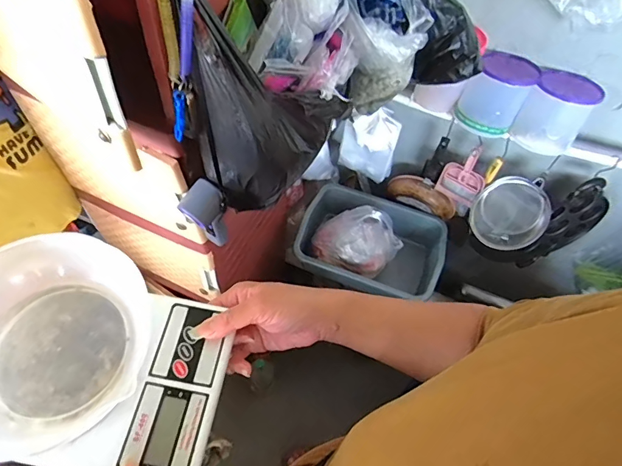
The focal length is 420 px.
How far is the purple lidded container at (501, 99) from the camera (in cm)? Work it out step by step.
Endpoints: (518, 55), (472, 132)
Actual size: about 21.2 cm
Size in pixels = sqrt((518 - 472)^2 + (132 - 55)^2) = 90 px
Depth = focal length * actual size / size in pixels = 420 * 21.2 / 90 = 98.9 cm
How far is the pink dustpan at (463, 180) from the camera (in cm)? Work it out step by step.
Endpoints: (480, 146), (455, 206)
Actual size: about 18.6 cm
Size in pixels = sqrt((480 - 455)^2 + (206 - 146)^2) = 65 px
Depth = focal length * actual size / size in pixels = 420 * 18.6 / 65 = 120.2 cm
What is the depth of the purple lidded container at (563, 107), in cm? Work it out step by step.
Endpoints: (578, 74), (535, 153)
Actual size: about 20.9 cm
Size in pixels = sqrt((578 - 535)^2 + (153 - 74)^2) = 90 px
Depth = focal length * actual size / size in pixels = 420 * 20.9 / 90 = 97.5 cm
